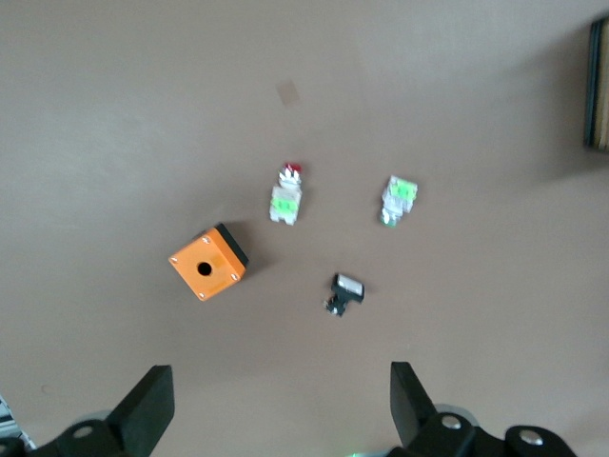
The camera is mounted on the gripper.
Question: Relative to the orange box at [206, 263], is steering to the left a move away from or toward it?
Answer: toward

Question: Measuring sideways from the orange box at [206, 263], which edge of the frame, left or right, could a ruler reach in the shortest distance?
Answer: left

